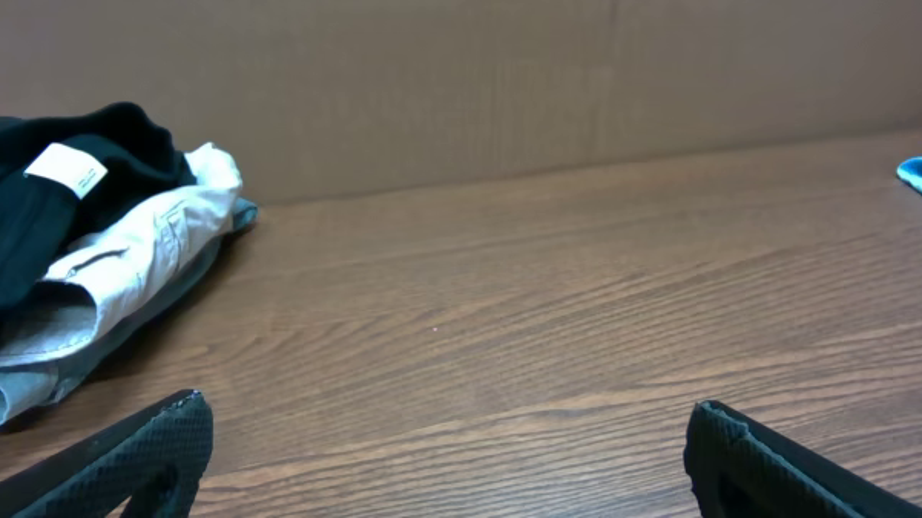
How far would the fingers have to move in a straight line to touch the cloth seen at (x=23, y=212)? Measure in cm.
30.8
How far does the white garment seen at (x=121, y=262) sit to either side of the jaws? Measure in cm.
left: 20.6
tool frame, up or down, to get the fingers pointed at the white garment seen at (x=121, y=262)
down
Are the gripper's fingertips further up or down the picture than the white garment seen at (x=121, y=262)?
down
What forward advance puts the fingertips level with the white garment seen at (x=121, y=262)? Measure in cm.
20.0
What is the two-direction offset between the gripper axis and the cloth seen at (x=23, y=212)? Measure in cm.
left: 24.2, down: 3.4
